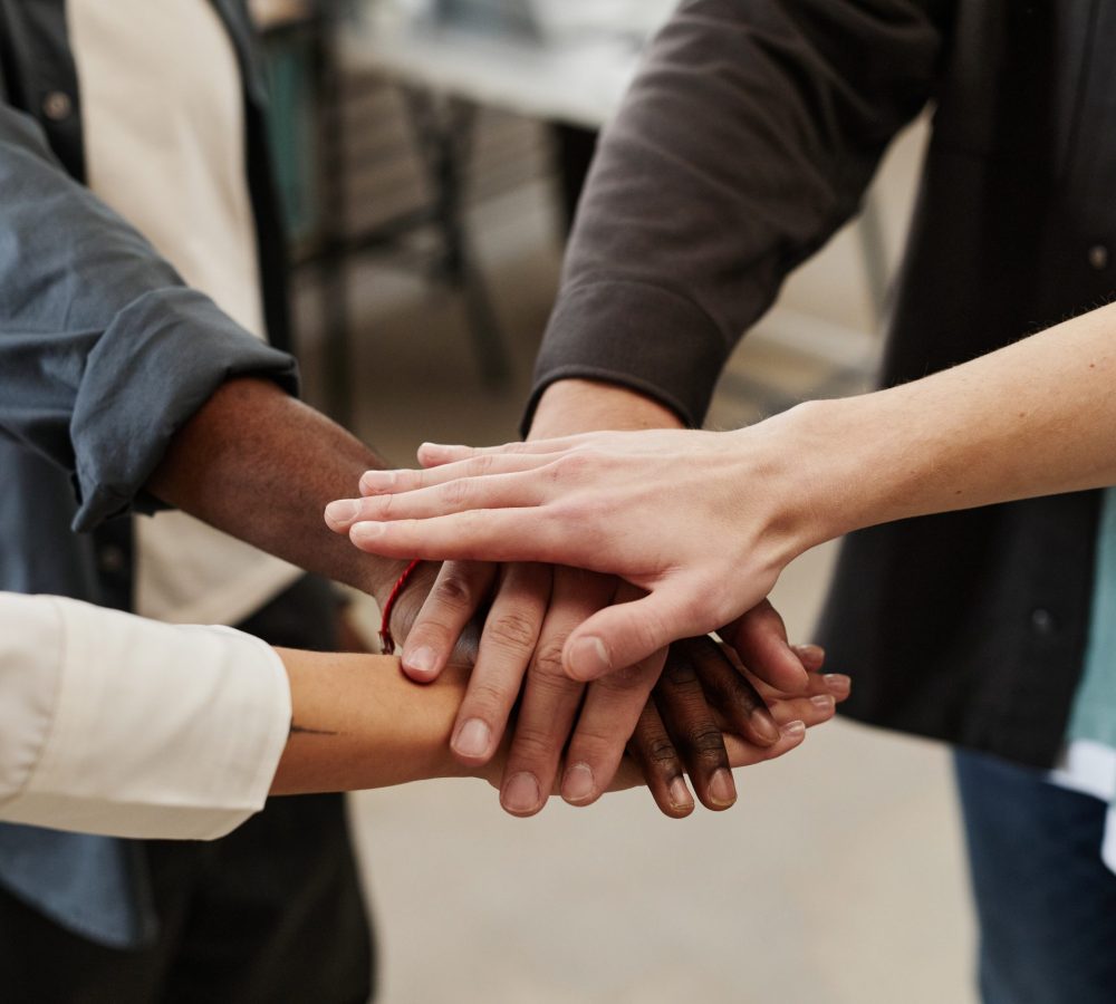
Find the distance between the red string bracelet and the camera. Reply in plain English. About 83.3 cm.
